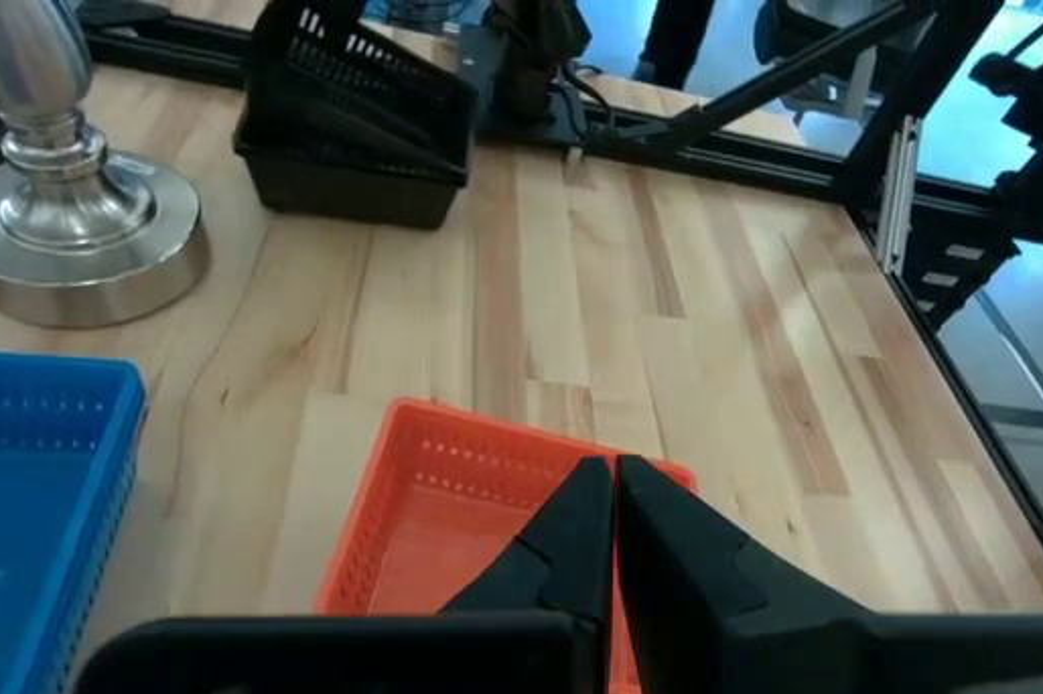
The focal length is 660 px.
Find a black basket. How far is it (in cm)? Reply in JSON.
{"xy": [352, 141], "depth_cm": 46.8}
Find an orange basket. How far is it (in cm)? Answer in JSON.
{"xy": [465, 473], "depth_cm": 34.4}
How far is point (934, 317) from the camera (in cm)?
85.5
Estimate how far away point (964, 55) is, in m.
0.60
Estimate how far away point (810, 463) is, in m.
0.45
